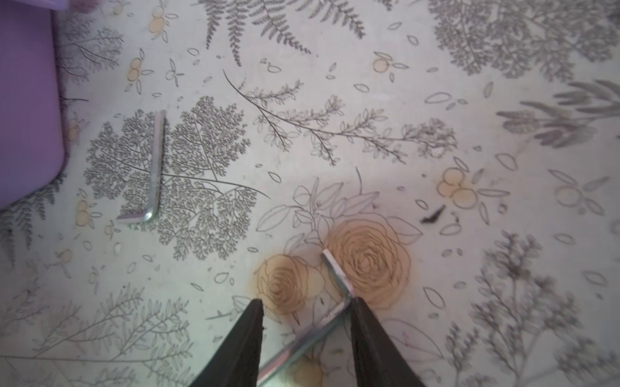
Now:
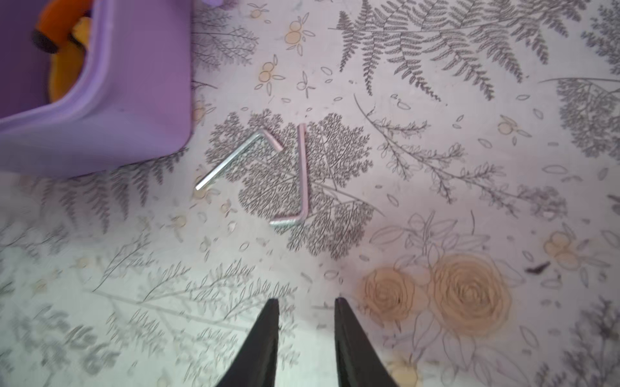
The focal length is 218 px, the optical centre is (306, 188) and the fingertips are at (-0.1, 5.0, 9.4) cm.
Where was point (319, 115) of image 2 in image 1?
[191, 102]
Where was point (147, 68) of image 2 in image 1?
out of view
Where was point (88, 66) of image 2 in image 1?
out of view
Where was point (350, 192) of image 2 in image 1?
[231, 179]
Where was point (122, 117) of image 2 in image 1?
out of view
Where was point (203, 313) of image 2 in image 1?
[99, 353]
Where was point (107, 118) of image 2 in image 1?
out of view
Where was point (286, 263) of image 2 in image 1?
[175, 276]
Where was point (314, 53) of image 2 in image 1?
[179, 36]
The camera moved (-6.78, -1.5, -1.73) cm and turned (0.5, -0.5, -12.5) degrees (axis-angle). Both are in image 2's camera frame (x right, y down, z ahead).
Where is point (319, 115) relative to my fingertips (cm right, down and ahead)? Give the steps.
In image 1: (191, 102)
Lens distortion: small
Without the rotation = (191, 102) rotated by (-0.5, 0.5, 12.5) degrees = (215, 82)
Parallax in x = 215 − 319 = -104 px
Pixels from centre = 215 − 306 = -91 px
Depth = (focal length × move right − pixels from centre × move ahead) ÷ parallax = (218 × (-6.78) − (-91) × (-1.73)) ÷ (-104) = (-1478.04 − 157.43) ÷ (-104) = -1635.47 ÷ (-104) = 15.7 cm
Right of the camera ≈ 1.0 cm
Down from the camera ≈ -5.0 cm
Offset = (right, down, depth) − fingertips = (1.0, -5.0, 15.7) − (-0.1, 5.0, 9.4) = (1.1, -10.0, 6.3) cm
Is that point where the fingertips would close? no
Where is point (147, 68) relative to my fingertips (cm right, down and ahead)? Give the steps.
In image 1: out of view, so can't triangulate
Estimated depth ≈ 13.0 cm
Right of the camera ≈ -9.5 cm
Down from the camera ≈ -6.8 cm
Offset = (right, down, depth) − fingertips = (-9.5, -6.8, 13.0) − (-0.1, 5.0, 9.4) = (-9.4, -11.8, 3.6) cm
Is that point where the fingertips would close? no
